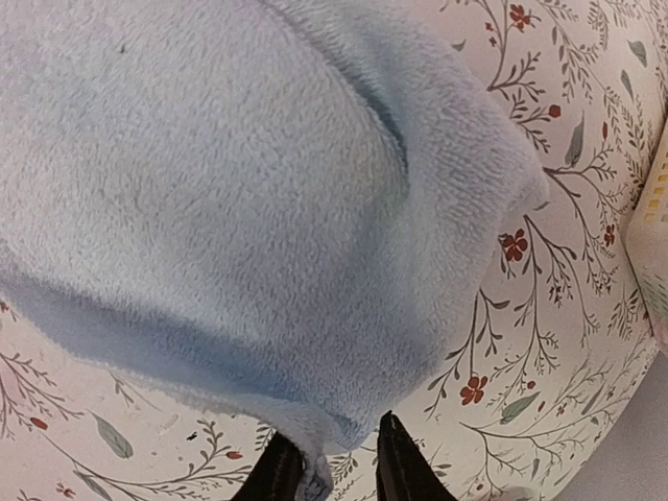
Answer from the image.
Give me the range from the camera to the surface at column 42, row 389. Use m. A rough figure will do.
=> 0.10 m
Camera-wise, the surface at column 151, row 472 or the surface at column 68, row 128, which is closer?
=> the surface at column 68, row 128
The surface at column 349, row 195 further away than the surface at column 609, row 215?
=> no
